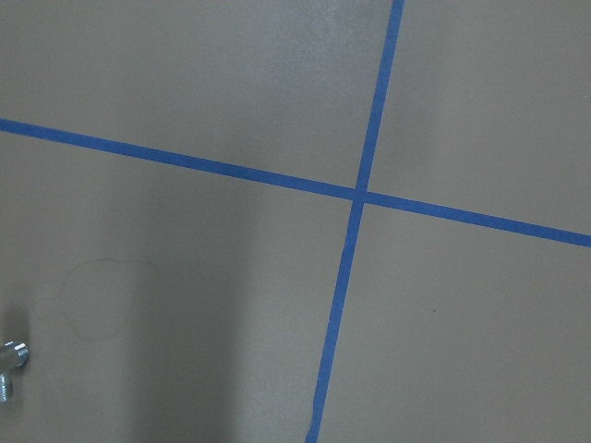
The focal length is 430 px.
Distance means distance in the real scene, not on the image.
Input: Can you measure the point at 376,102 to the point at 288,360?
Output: Around 0.234 metres.
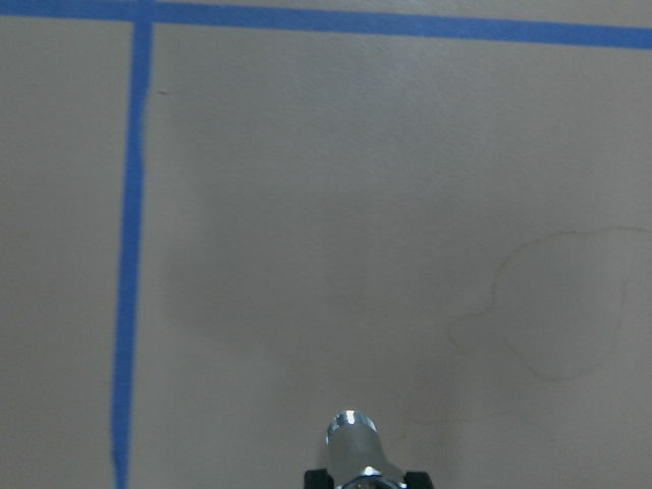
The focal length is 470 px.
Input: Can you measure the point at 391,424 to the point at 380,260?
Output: Around 0.077 metres.
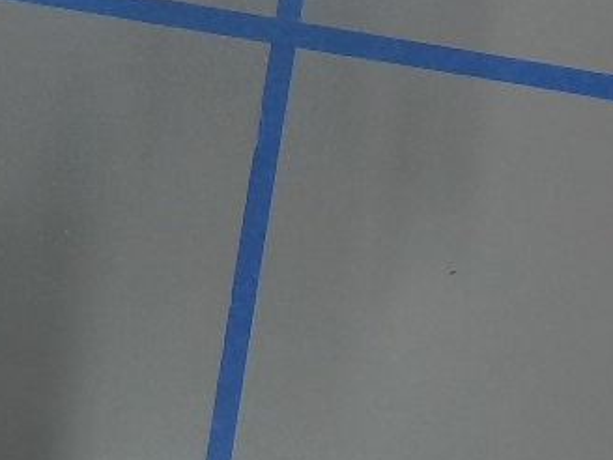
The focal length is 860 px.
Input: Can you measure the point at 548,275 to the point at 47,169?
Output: Around 0.208 metres.
